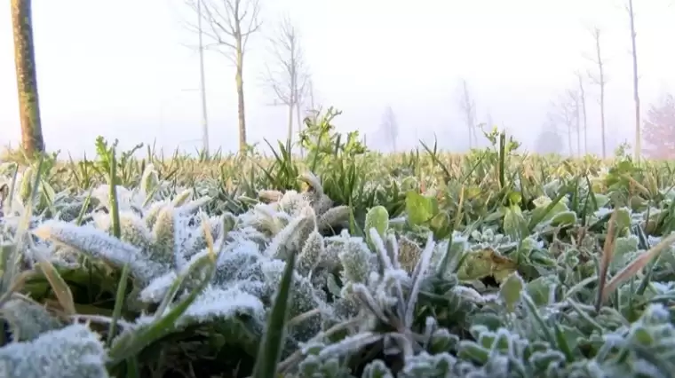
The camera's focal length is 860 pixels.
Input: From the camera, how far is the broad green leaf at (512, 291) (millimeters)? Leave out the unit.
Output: 343
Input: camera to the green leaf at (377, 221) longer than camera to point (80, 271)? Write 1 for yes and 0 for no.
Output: 1
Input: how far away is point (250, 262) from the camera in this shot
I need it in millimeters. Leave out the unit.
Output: 370
